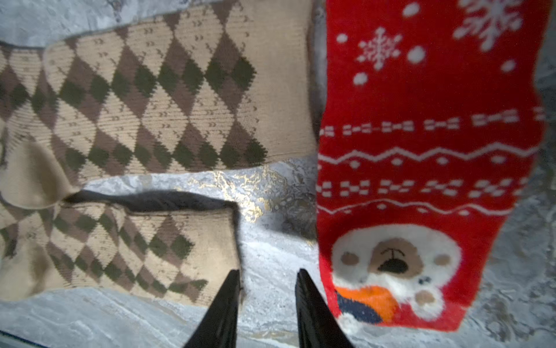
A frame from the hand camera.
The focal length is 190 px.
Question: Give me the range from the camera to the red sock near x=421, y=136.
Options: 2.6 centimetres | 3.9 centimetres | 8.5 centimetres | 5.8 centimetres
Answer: 8.5 centimetres

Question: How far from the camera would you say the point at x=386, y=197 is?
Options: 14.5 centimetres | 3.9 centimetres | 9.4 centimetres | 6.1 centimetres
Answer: 9.4 centimetres

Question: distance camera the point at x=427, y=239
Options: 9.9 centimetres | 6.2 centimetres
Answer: 9.9 centimetres

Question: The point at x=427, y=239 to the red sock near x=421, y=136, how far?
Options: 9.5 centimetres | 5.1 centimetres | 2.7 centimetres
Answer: 5.1 centimetres

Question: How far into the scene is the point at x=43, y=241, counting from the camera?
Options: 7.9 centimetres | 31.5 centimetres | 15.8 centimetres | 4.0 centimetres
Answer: 15.8 centimetres

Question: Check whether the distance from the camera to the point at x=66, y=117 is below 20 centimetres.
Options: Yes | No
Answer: Yes

